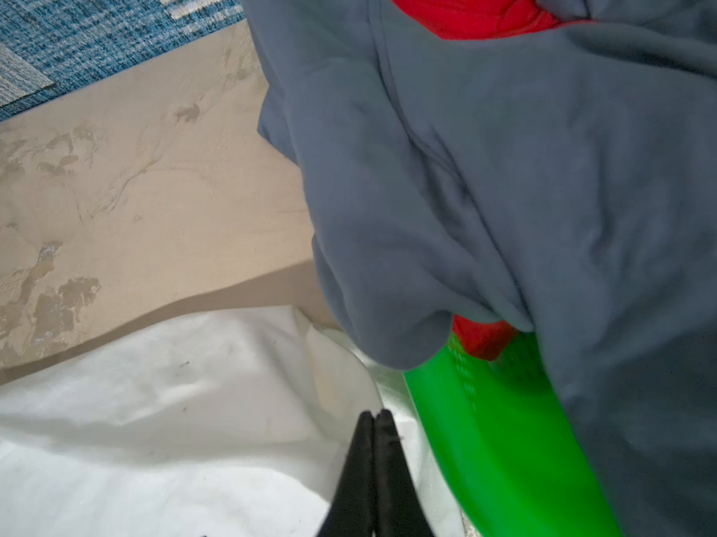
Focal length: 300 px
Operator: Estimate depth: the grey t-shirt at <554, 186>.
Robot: Approximately 121 mm
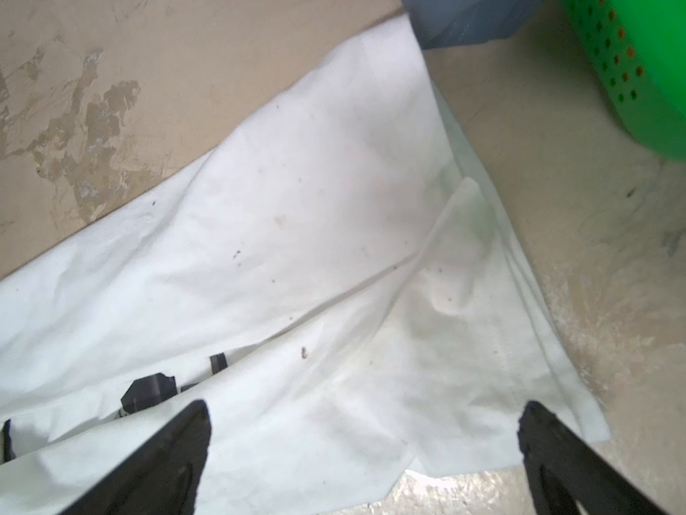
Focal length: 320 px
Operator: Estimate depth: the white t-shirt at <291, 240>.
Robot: Approximately 190 mm
